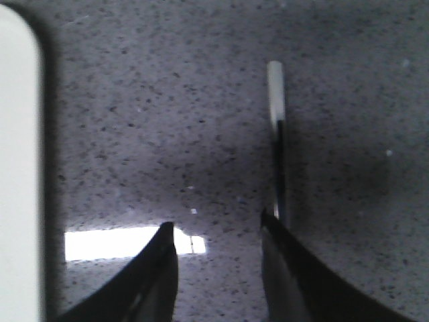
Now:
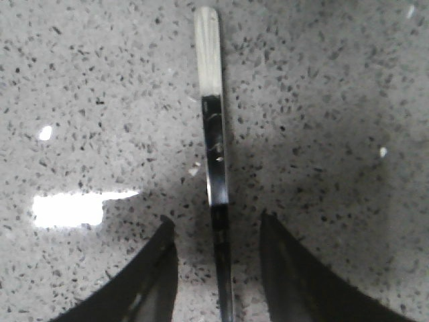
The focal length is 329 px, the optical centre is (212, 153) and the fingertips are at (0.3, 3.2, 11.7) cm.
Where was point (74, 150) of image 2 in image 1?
[182, 153]
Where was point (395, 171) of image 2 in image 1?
[397, 165]
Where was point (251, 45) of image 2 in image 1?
[302, 83]
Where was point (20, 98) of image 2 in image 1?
[149, 118]
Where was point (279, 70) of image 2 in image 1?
[320, 99]
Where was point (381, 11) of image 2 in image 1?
[387, 63]
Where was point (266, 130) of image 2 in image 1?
[311, 138]
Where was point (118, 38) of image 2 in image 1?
[216, 80]
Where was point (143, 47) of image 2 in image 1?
[232, 85]
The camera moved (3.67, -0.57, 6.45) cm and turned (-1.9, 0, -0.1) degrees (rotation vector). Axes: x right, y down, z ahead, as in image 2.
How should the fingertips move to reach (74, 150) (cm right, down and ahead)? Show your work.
In image 1: (182, 153)
Lens distortion: small
Without the rotation = (182, 153) rotated by (1.9, 0, 0.1) degrees = (182, 142)
Disparity in x = 182 - 74 = 108 px
Pixels from centre = 182 - 212 = -30 px
Depth = (focal length * move right - pixels from centre * move ahead) / disparity = (329 * 3.67 - (-30) * 6.45) / 108 = (1207.43 - (-193.5)) / 108 = 1400.93 / 108 = 13.0 cm
Right of the camera = (x - centre x) * depth / focal length = (74 - 212) * 13.0 / 329 = -5.5 cm
Down from the camera = (y - centre y) * depth / focal length = (150 - 153) * 13.0 / 329 = -0.1 cm
From the fingertips = (right, down, depth) - fingertips = (-5.5, -0.1, 13.0) - (0.3, 3.2, 11.7) = (-5.8, -3.3, 1.3) cm
Between the fingers? no
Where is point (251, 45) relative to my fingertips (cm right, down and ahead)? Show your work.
In image 1: (302, 83)
Lens distortion: small
Without the rotation = (302, 83) rotated by (1.9, 0, 0.1) degrees = (303, 72)
Disparity in x = 303 - 251 = 52 px
Pixels from centre = 303 - 212 = 91 px
Depth = (focal length * move right - pixels from centre * move ahead) / disparity = (329 * 3.67 - 91 * 6.45) / 52 = (1207.43 - 586.95) / 52 = 620.48 / 52 = 11.9 cm
Right of the camera = (x - centre x) * depth / focal length = (251 - 212) * 11.9 / 329 = 1.4 cm
Down from the camera = (y - centre y) * depth / focal length = (45 - 153) * 11.9 / 329 = -3.9 cm
From the fingertips = (right, down, depth) - fingertips = (1.4, -3.9, 11.9) - (0.3, 3.2, 11.7) = (1.1, -7.1, 0.2) cm
Between the fingers? no
